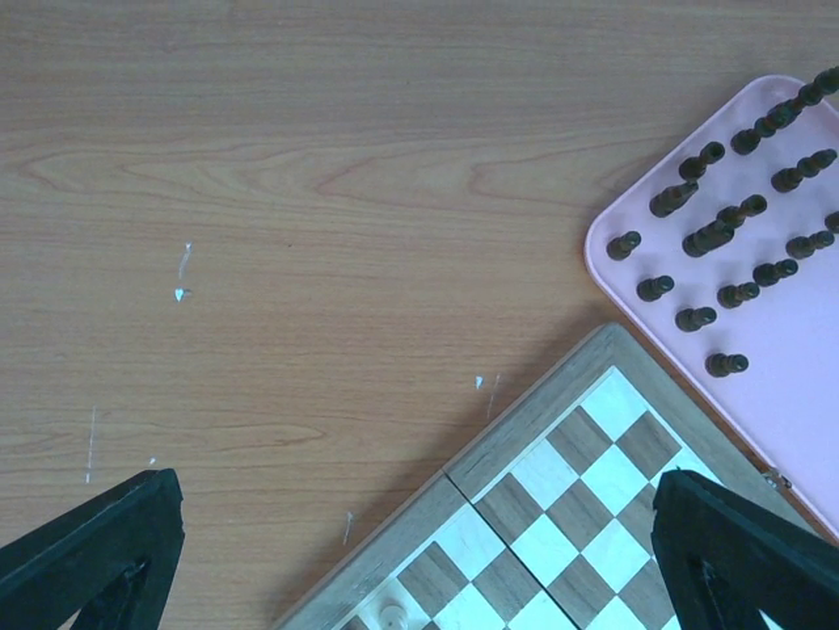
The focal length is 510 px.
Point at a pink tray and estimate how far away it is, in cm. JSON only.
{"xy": [779, 403], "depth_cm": 33.8}
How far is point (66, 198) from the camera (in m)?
0.347
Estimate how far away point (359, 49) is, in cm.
37.5
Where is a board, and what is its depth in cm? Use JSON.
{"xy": [526, 537], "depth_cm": 29.6}
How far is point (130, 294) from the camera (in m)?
0.337
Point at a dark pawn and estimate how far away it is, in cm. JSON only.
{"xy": [622, 246], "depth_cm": 33.6}
